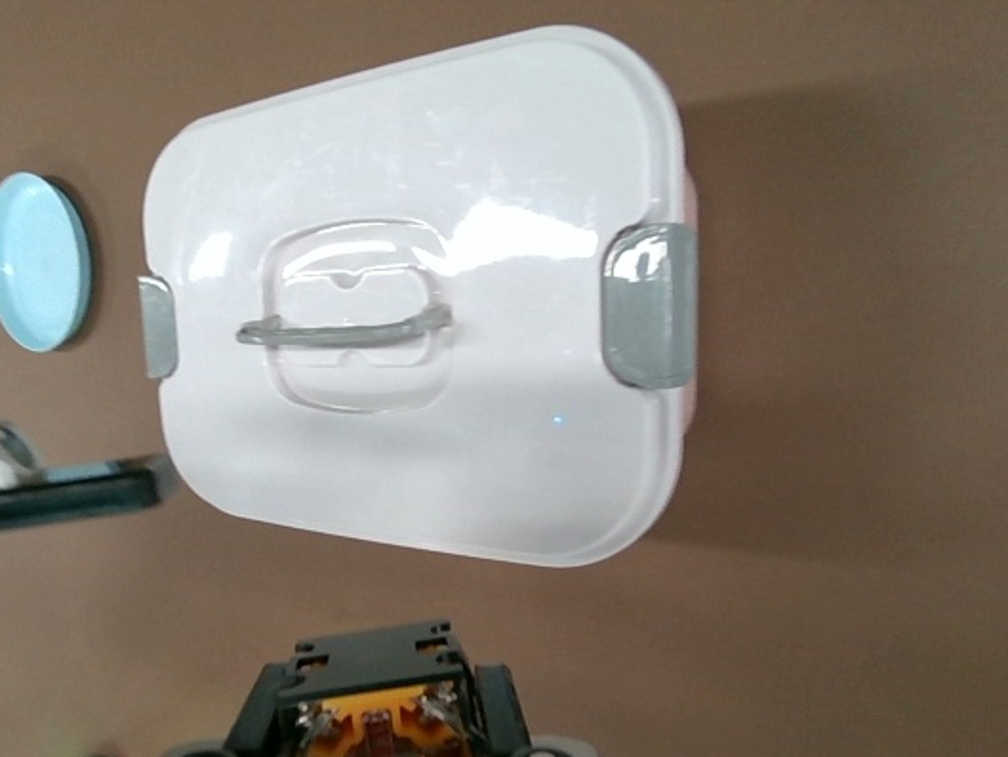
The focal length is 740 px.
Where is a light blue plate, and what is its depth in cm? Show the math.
Position in the image: (35, 237)
Edges: (37, 176), (37, 349)
Span in the image = 349 − 176 = 173 px
Real span ≈ 18.3 cm
Distance = focal length × real span / span in the image = 740 × 18.3 / 173 = 78.3 cm
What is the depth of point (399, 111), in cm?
34.7
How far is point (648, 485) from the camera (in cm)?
31.1
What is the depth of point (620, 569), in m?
0.488
